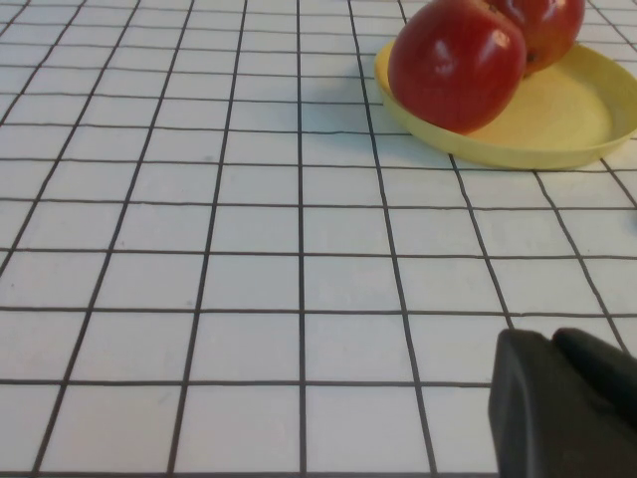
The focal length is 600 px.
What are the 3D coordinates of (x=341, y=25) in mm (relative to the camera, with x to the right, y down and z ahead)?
(23, -191, 522)

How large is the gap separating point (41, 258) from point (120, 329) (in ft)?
0.22

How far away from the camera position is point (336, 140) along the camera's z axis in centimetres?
39.2

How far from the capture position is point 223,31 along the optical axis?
0.51m

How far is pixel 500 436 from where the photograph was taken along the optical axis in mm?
111

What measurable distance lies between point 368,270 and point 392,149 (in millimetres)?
111

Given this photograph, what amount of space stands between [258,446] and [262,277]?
91mm

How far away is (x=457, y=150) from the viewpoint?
14.59 inches

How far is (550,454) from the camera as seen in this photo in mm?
67

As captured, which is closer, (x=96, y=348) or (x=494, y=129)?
(x=96, y=348)

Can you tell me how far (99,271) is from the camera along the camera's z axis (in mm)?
301

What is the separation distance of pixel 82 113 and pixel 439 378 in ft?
0.98

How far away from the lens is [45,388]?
251 millimetres

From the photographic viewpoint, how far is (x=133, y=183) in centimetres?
35.4

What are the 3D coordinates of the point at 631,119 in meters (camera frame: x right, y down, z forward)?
(0.207, -0.083, 0.395)

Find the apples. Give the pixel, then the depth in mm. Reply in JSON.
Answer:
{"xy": [458, 64], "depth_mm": 339}

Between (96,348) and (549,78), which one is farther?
(549,78)
